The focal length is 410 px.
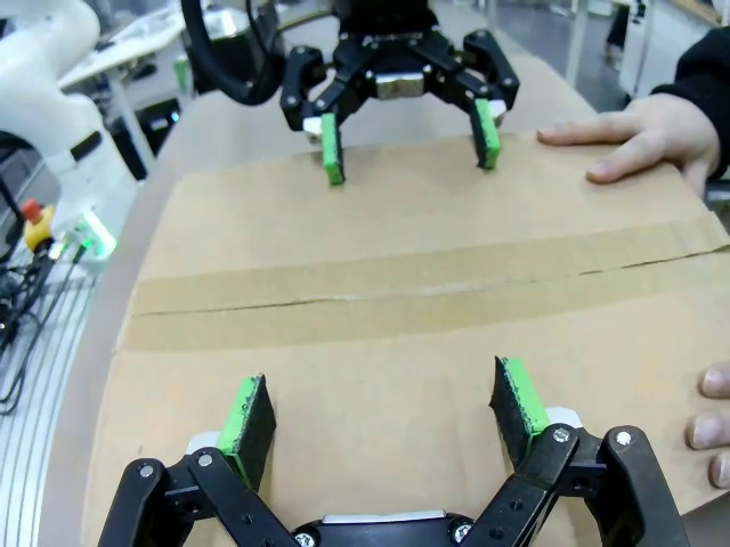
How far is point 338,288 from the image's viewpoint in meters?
0.183

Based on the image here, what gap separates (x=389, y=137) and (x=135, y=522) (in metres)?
0.452

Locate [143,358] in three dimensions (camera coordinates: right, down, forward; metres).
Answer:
(-0.100, 0.035, 0.167)

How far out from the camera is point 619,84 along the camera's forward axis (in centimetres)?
203.9

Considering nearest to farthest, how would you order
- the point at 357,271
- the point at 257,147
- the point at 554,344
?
the point at 554,344, the point at 357,271, the point at 257,147

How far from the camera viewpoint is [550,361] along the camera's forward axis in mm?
149

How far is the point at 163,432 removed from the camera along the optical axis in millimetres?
143

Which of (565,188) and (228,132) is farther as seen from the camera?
(228,132)

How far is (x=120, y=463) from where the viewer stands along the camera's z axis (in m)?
0.134

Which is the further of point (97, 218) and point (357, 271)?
point (97, 218)

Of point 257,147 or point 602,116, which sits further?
point 257,147

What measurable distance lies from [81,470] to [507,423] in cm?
29.6

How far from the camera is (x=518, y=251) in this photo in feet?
0.623

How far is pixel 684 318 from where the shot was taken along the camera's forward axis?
15.3cm

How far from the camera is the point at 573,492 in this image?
0.087 meters

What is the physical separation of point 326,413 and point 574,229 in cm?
15.4

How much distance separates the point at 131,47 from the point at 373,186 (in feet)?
5.101

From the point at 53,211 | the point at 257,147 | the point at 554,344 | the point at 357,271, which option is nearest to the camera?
the point at 554,344

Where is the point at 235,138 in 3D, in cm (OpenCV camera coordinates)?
(-16.5, -18.1, 49.0)

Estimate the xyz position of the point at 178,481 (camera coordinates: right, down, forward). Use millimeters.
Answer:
(-47, 51, 90)

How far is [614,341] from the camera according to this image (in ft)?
0.494

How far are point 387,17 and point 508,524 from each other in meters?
0.284

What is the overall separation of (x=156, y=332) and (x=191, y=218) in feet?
0.260
